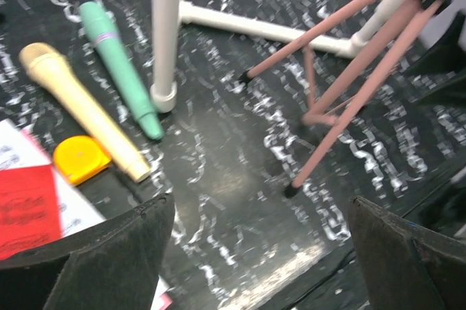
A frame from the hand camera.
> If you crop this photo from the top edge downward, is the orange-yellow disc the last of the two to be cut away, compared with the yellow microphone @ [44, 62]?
yes
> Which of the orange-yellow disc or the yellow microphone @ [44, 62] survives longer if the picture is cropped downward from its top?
the orange-yellow disc
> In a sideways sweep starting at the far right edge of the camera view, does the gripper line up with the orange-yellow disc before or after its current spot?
after
